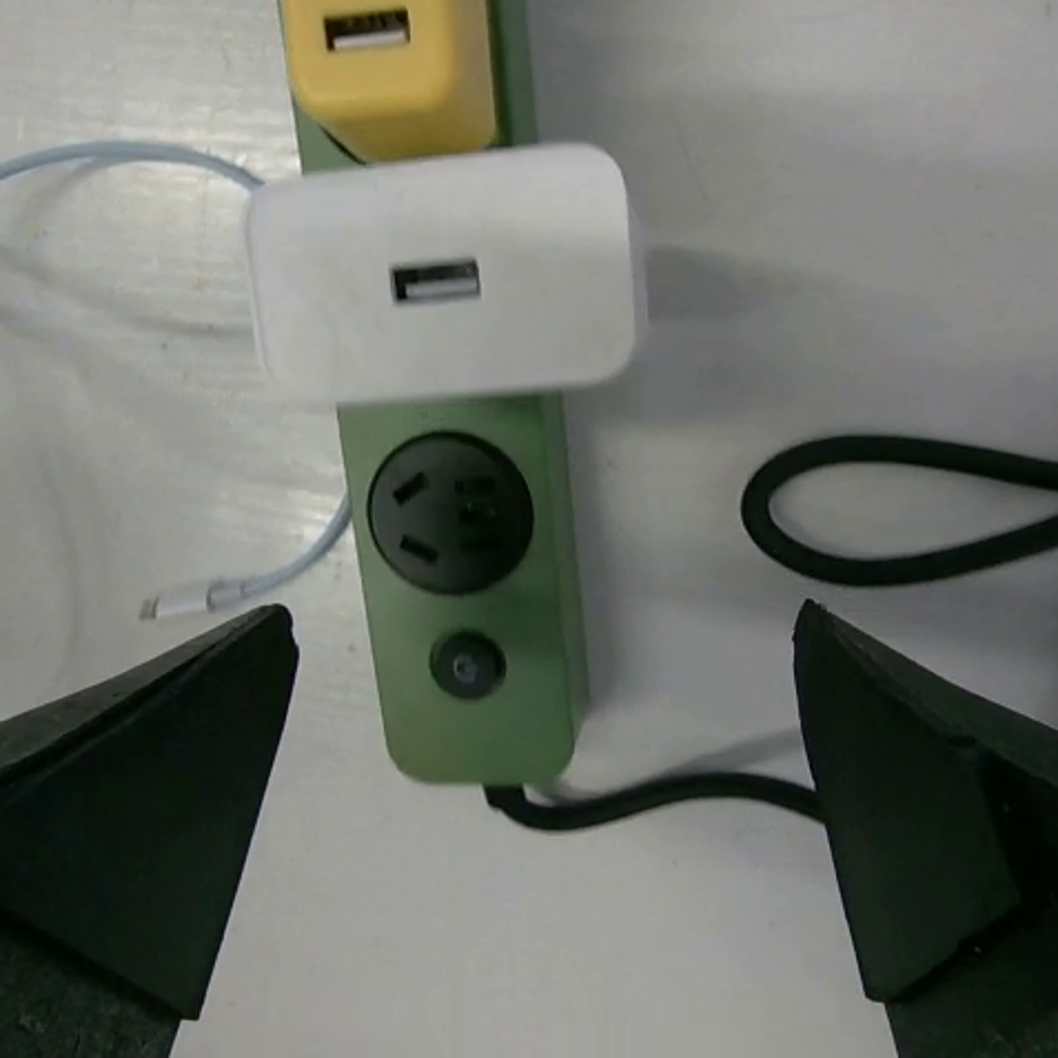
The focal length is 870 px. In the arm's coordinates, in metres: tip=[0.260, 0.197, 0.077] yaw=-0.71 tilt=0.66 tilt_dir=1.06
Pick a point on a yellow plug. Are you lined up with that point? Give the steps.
Yellow plug: pixel (391, 69)
Where the gripper would land if it went straight down: (586, 542)
Gap right in the picture ~ -0.019 m
Gap up in the picture ~ 0.087 m
Picture right, in the arm's axes = (cos(yaw), sin(yaw)) = (cos(-0.71), sin(-0.71)) = (0.758, -0.652)
Picture up, in the arm's axes = (-sin(yaw), cos(yaw)) = (0.652, 0.758)
Move = gap right * picture right + gap up * picture up = -0.019 * (0.758, -0.652) + 0.087 * (0.652, 0.758) = (0.042, 0.078) m
Goal = tip + move = (0.260, 0.197) + (0.042, 0.078) = (0.302, 0.275) m
Length of the move = sqrt(0.042**2 + 0.078**2) = 0.089 m
Lined up (within 0.02 m)? 0.089 >= 0.02, so no
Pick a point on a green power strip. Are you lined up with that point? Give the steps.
Green power strip: pixel (515, 735)
Where the gripper would land if it went straight down: (586, 542)
Gap right in the picture ~ -0.014 m
Gap up in the picture ~ -0.042 m
Picture right, in the arm's axes = (cos(yaw), sin(yaw)) = (cos(-0.71), sin(-0.71)) = (0.758, -0.652)
Picture up, in the arm's axes = (-sin(yaw), cos(yaw)) = (0.652, 0.758)
Move = gap right * picture right + gap up * picture up = -0.014 * (0.758, -0.652) + (-0.042) * (0.652, 0.758) = (-0.038, -0.023) m
Goal = tip + move = (0.260, 0.197) + (-0.038, -0.023) = (0.222, 0.174) m
Length of the move = sqrt((-0.038)**2 + (-0.023)**2) = 0.044 m
Lined up (within 0.02 m)? 0.044 >= 0.02, so no
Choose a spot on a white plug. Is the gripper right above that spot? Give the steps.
White plug: pixel (486, 271)
Where the gripper would land if it went straight down: (586, 542)
Gap right in the picture ~ -0.002 m
Gap up in the picture ~ 0.058 m
Picture right, in the arm's axes = (cos(yaw), sin(yaw)) = (cos(-0.71), sin(-0.71)) = (0.758, -0.652)
Picture up, in the arm's axes = (-sin(yaw), cos(yaw)) = (0.652, 0.758)
Move = gap right * picture right + gap up * picture up = -0.002 * (0.758, -0.652) + 0.058 * (0.652, 0.758) = (0.036, 0.045) m
Goal = tip + move = (0.260, 0.197) + (0.036, 0.045) = (0.296, 0.242) m
Length of the move = sqrt(0.036**2 + 0.045**2) = 0.058 m
Lined up (within 0.02 m)? 0.058 >= 0.02, so no
